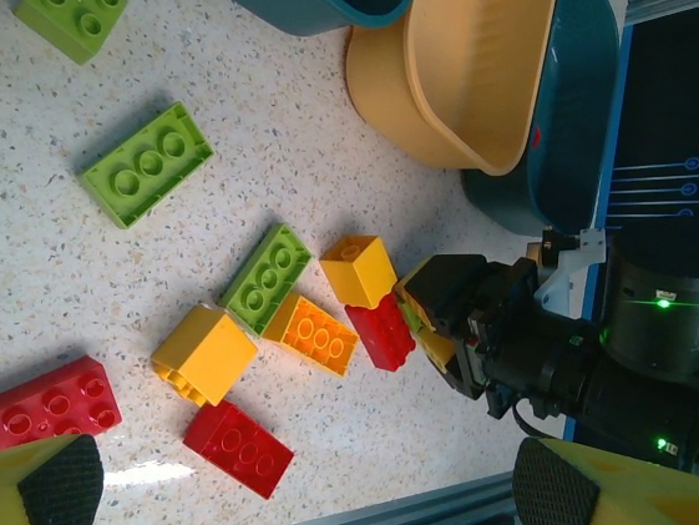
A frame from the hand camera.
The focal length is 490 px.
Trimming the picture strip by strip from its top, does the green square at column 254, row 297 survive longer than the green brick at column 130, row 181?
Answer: Yes.
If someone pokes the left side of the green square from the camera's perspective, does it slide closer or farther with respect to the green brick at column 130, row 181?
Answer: Farther.
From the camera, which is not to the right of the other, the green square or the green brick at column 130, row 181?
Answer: The green brick.
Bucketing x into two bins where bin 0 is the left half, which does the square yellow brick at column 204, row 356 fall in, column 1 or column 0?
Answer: Column 0.
